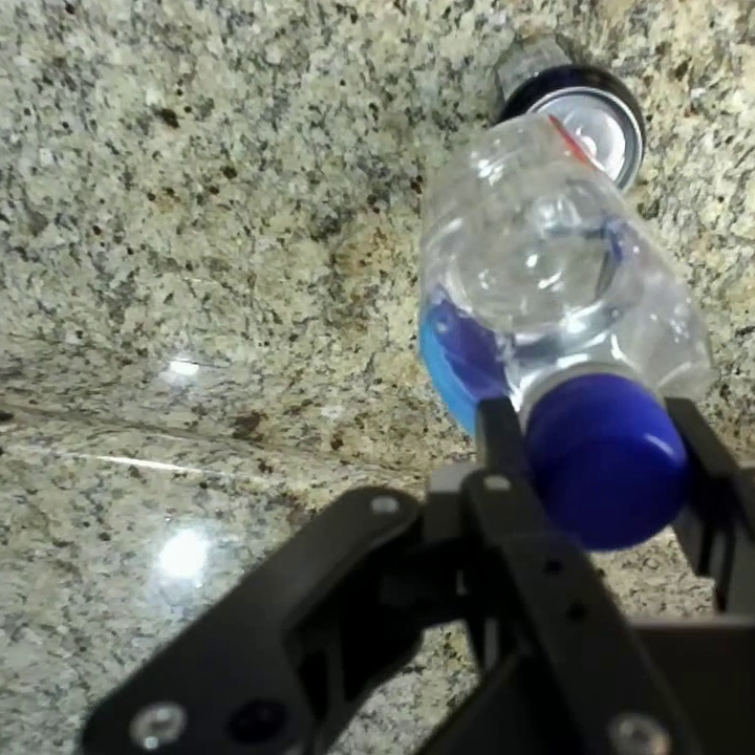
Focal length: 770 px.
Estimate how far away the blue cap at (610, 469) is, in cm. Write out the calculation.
Actual span ≈ 3.5 cm
Opposite edges: (566, 380), (646, 539)
Span in the image = sqrt((646 - 566)^2 + (539 - 380)^2) = 178 px
Distance = focal length * actual span / span in the image = 770 * 3.5 / 178 = 15.1 cm
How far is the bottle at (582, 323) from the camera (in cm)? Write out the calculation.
Actual span ≈ 6.3 cm
Opposite edges: (453, 414), (665, 266)
Span in the image = sqrt((665 - 453)^2 + (414 - 266)^2) = 259 px
Distance = focal length * actual span / span in the image = 770 * 6.3 / 259 = 18.7 cm
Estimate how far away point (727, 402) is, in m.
0.524
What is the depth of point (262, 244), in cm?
46.3
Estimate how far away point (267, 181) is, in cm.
44.4
